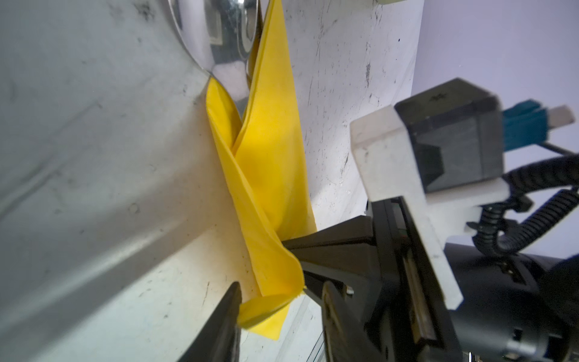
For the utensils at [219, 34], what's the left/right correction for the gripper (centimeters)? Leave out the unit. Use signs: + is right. -2.7
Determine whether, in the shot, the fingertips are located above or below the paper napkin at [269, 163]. Below
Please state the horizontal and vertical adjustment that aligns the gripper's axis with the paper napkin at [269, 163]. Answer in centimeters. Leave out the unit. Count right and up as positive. [-0.8, 3.9]
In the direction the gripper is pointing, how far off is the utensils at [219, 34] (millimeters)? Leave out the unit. 47
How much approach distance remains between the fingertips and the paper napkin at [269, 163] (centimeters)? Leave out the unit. 5.5
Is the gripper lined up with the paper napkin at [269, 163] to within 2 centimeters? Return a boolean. False
